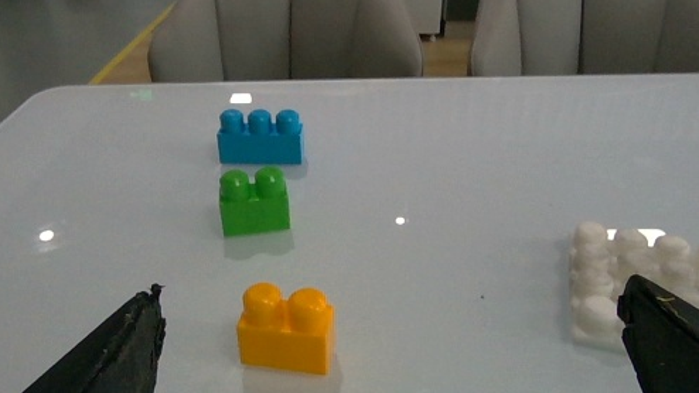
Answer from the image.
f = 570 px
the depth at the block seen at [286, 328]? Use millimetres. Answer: about 383 mm
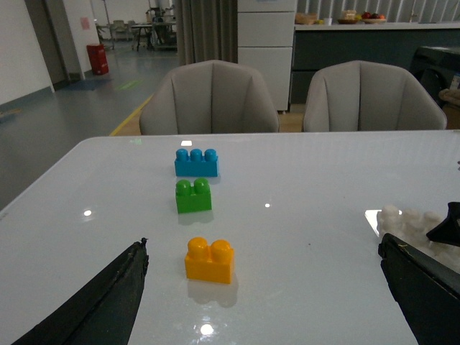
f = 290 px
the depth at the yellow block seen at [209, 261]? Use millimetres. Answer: about 382 mm
